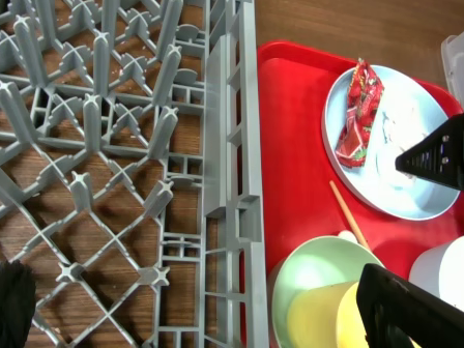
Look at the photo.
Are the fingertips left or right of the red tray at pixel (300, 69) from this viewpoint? left
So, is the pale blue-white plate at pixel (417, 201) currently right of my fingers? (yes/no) Yes.
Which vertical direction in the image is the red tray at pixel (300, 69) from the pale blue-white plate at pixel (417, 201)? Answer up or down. up
